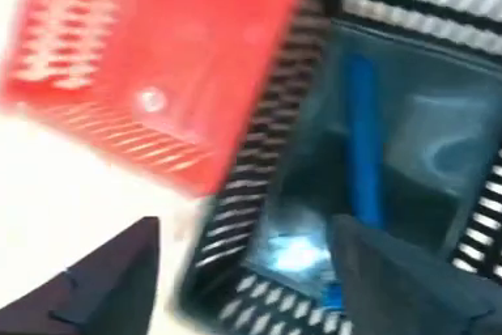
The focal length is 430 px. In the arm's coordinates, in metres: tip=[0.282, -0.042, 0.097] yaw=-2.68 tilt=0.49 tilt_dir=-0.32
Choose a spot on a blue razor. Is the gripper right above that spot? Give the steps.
Blue razor: at (362, 130)
Spot straight below the gripper: (310, 202)
Offset right in the image ≈ 0.023 m
Offset up in the image ≈ 0.033 m
Image right, in the arm's axes = (cos(yaw), sin(yaw)) = (cos(-2.68), sin(-2.68)) = (-0.895, -0.445)
Image up, in the arm's axes = (-sin(yaw), cos(yaw)) = (0.445, -0.895)
Move = offset right * image right + offset up * image up = 0.023 * (-0.895, -0.445) + 0.033 * (0.445, -0.895) = (-0.006, -0.040) m
New position = tip + move = (0.282, -0.042) + (-0.006, -0.040) = (0.276, -0.082) m
Distance to move = sqrt((-0.006)^2 + (-0.040)^2) = 0.040 m
Lined up (within 0.02 m)? 0.040 >= 0.02, so no
